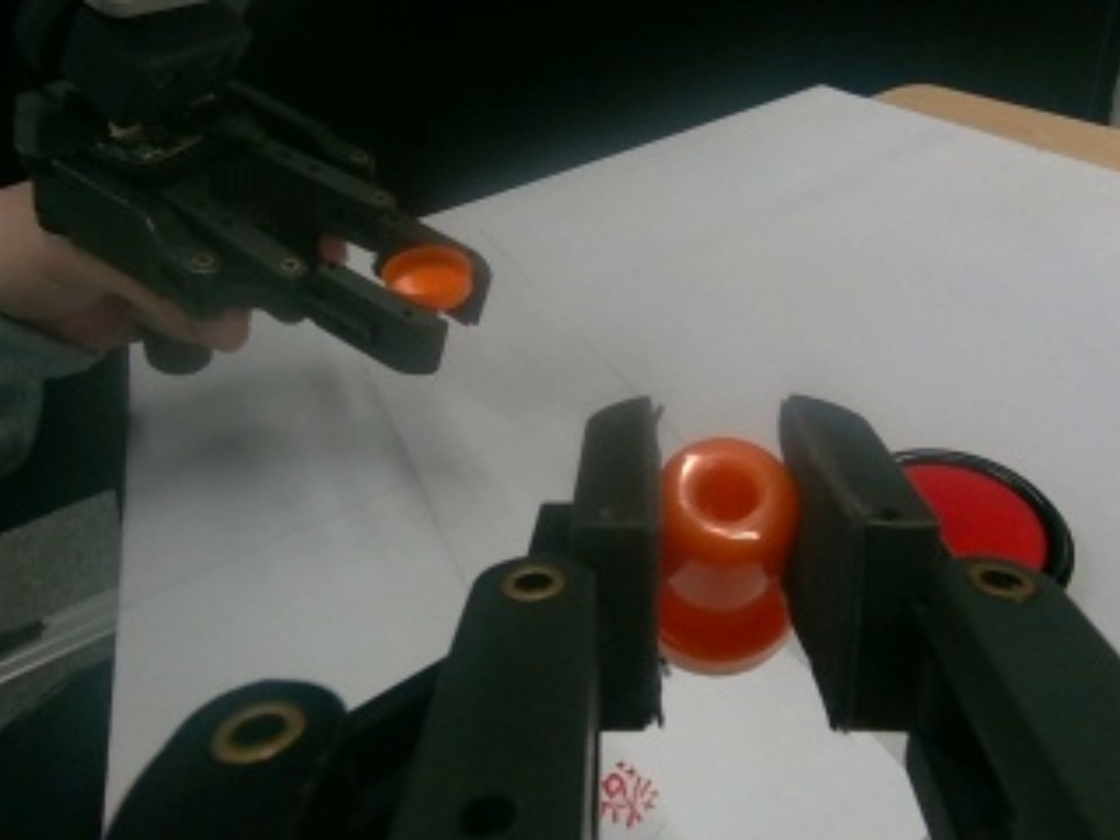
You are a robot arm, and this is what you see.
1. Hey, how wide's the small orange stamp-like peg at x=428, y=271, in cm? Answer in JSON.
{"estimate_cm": 2.7}
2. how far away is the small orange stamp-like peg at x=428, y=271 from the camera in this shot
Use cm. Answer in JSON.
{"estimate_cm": 23.6}
